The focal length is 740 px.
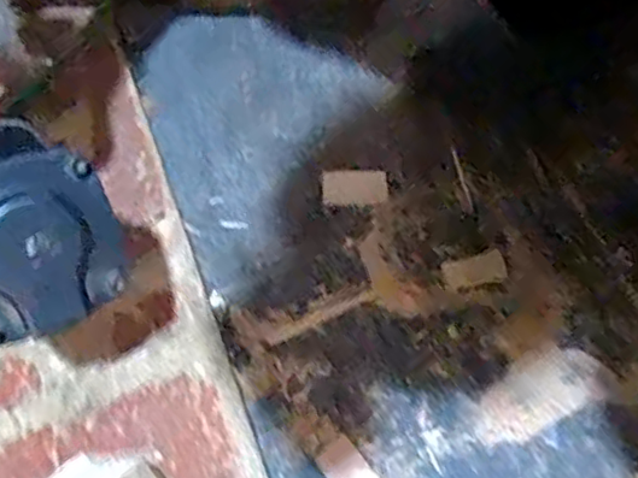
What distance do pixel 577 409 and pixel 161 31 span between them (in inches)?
16.76

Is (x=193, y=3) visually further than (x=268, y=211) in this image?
Yes

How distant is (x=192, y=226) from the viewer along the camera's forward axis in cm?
52.3

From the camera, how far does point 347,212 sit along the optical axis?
0.523 meters

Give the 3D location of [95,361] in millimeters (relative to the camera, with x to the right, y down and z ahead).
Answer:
(-139, 76, 470)

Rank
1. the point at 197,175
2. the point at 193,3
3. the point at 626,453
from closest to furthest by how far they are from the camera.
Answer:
the point at 626,453, the point at 197,175, the point at 193,3

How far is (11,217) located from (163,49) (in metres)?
0.315

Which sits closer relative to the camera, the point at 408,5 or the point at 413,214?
the point at 413,214

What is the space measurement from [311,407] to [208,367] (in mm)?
69

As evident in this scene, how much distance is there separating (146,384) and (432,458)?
0.585ft

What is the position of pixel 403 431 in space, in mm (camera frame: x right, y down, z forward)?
(51, 116, 454)

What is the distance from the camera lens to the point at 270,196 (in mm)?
536

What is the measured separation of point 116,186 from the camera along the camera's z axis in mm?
523

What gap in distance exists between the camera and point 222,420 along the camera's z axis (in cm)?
44.9

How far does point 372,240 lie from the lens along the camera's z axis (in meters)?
0.511

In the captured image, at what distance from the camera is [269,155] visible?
21.66 inches

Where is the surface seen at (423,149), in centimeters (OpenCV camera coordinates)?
(7.6, -6.5, 53.3)

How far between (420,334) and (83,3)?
384mm

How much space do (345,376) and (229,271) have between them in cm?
10.7

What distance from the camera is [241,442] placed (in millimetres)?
443

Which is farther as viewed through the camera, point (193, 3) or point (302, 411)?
point (193, 3)

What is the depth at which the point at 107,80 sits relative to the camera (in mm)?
583

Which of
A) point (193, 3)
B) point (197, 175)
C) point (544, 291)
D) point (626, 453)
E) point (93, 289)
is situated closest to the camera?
point (93, 289)
